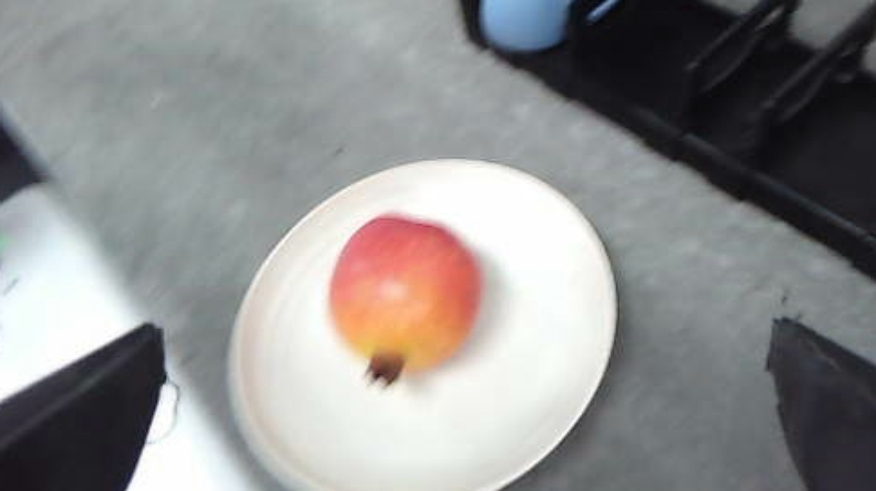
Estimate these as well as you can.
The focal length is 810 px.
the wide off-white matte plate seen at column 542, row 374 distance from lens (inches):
16.4
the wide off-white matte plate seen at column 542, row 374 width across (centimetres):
20.8
